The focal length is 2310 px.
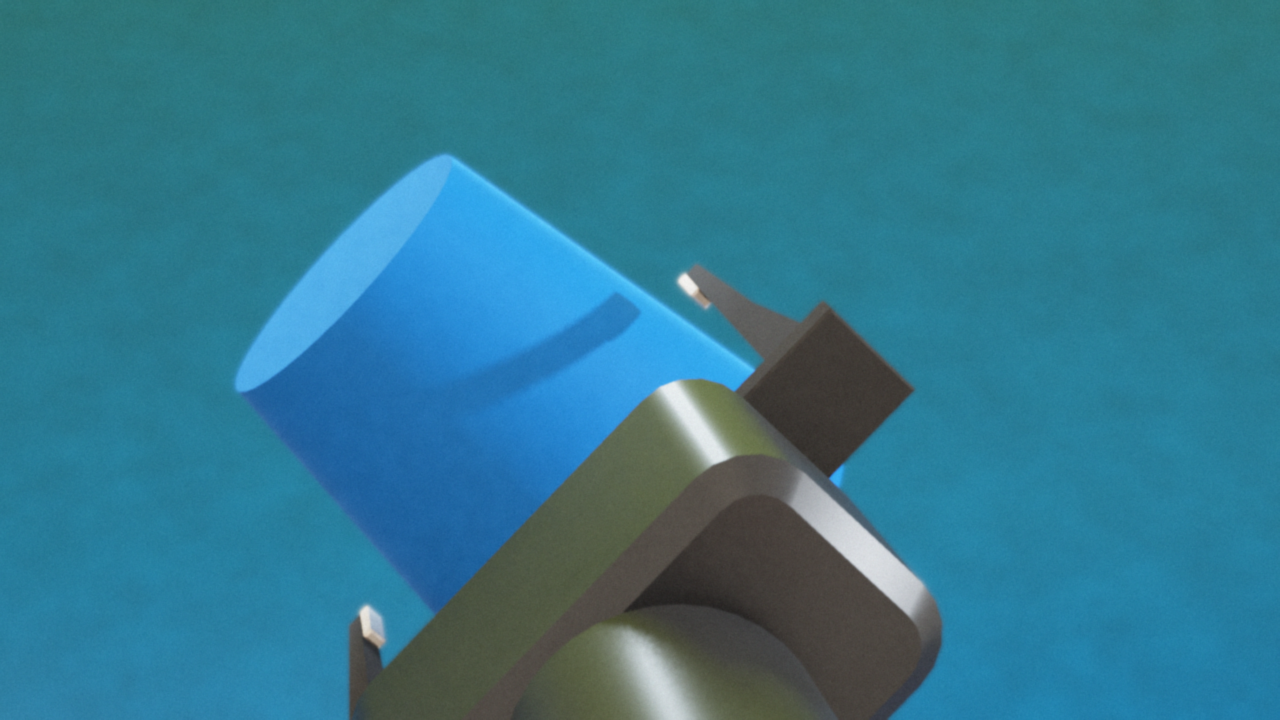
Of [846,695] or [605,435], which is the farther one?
[605,435]

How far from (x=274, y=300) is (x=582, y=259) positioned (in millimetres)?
2001

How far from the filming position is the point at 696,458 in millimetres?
318

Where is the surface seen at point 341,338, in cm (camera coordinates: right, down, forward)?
(-5.6, -0.4, 43.1)

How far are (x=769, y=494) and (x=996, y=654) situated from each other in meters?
1.780

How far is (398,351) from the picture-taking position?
432 millimetres

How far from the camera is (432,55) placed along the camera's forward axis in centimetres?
279.1

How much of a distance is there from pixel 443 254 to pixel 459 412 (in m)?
0.030

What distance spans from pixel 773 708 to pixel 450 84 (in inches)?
98.61

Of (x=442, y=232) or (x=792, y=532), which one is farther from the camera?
(x=442, y=232)

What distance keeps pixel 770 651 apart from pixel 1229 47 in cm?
264.9

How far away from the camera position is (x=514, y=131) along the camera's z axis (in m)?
2.668

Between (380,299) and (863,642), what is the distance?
0.146 meters

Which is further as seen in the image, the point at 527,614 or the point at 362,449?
the point at 362,449

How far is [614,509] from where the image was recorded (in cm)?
32.8

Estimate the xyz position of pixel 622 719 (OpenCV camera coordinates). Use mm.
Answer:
(-2, 43, 278)

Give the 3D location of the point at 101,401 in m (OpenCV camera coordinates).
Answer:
(-0.535, 0.041, 2.299)

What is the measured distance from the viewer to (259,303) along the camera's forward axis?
2.421 meters

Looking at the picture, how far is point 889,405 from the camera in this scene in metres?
0.364

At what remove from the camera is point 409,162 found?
2619mm

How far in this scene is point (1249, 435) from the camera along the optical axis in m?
2.275
